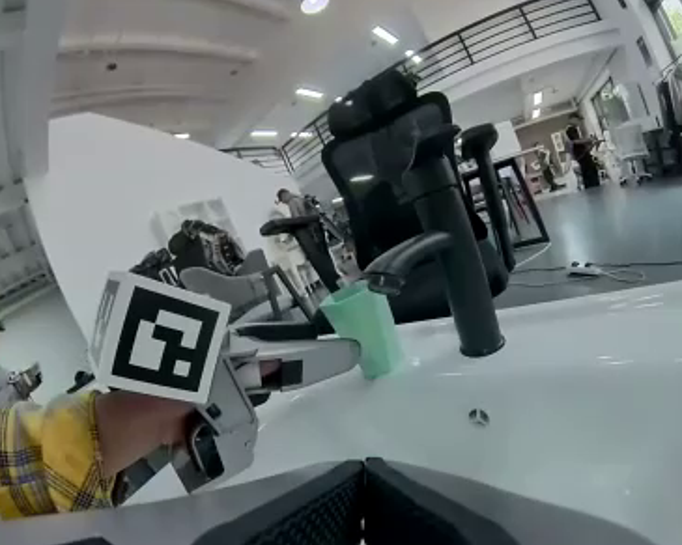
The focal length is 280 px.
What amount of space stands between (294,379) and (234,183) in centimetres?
478.4

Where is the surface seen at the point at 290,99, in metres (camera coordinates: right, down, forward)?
(-1.180, -3.960, 6.127)

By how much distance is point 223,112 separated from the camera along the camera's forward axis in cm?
601.5

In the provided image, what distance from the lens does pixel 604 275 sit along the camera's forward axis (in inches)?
45.88

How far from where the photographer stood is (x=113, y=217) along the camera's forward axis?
102.26 inches

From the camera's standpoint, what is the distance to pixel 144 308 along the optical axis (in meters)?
0.137

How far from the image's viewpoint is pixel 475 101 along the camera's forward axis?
15.644 feet

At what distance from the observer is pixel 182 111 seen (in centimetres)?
556.2

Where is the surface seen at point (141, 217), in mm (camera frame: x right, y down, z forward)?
(-2251, -682, 2911)

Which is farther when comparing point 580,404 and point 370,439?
point 370,439

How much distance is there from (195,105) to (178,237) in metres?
5.550

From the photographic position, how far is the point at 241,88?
19.237ft

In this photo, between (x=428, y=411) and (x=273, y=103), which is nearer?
(x=428, y=411)

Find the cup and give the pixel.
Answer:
(361, 333)

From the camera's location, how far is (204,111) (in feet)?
19.035

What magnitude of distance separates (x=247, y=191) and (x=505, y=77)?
4798 mm

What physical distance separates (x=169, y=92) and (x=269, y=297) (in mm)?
6455

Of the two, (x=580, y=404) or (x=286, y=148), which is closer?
(x=580, y=404)
